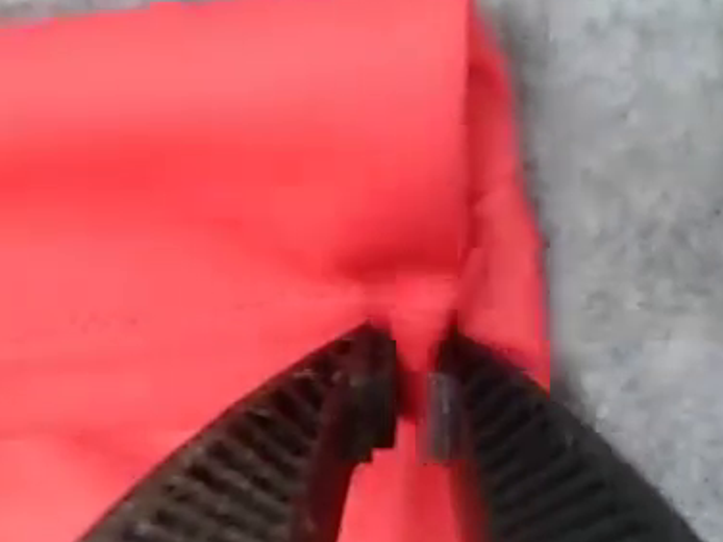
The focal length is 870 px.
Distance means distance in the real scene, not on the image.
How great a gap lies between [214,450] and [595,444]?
4.4cm

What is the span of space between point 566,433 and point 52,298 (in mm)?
72

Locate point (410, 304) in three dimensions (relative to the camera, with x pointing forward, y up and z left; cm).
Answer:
(11.8, -0.5, -0.7)

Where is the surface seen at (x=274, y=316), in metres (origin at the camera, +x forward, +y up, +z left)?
(0.122, -0.006, 0.012)

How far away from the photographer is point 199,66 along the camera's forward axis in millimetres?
105

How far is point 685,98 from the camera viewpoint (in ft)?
0.335

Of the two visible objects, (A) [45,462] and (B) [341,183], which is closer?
(B) [341,183]

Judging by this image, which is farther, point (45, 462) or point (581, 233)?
point (45, 462)

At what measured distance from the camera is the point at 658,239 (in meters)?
0.111

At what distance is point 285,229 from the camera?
115 millimetres

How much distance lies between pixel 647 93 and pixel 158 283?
0.227ft

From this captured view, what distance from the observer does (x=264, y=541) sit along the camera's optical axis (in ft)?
0.304

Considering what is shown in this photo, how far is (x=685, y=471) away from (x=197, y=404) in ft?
0.236

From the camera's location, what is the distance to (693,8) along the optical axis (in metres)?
0.097

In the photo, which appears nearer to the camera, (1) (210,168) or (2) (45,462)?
(1) (210,168)

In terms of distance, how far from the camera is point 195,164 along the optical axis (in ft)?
0.360

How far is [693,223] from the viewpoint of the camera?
10.9 centimetres

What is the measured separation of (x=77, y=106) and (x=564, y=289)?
66mm

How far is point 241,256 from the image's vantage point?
0.390 feet

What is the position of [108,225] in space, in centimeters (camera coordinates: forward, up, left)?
(11.9, 0.6, 3.3)

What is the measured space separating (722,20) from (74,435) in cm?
10.5
